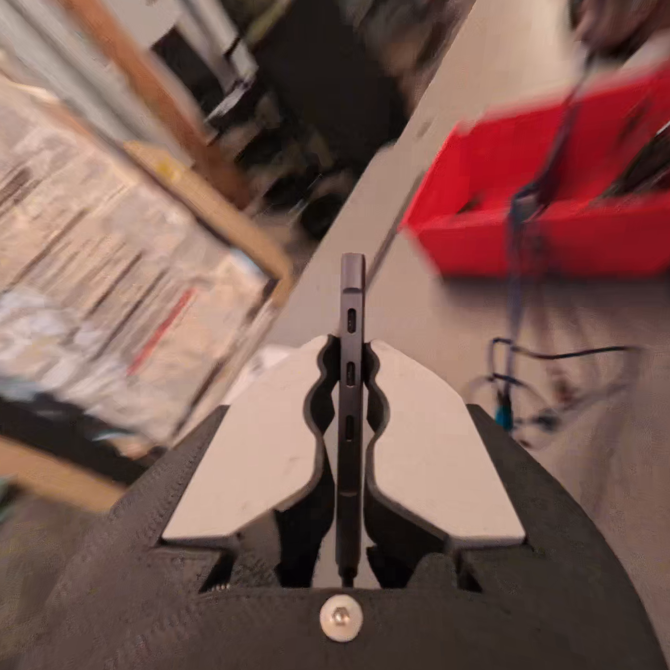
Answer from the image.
### Depth check: is pixel column 486, row 255 in front of pixel column 82, row 288 from the camera's point of view?
no

### Depth check: is pixel column 276, row 463 in front of pixel column 4, row 329 from the camera's point of view?
yes

### Depth check: is pixel column 649, row 405 in front of pixel column 106, row 255 from the camera's point of view?
yes

### Estimate the camera's range to pixel column 392, row 270.
600 mm

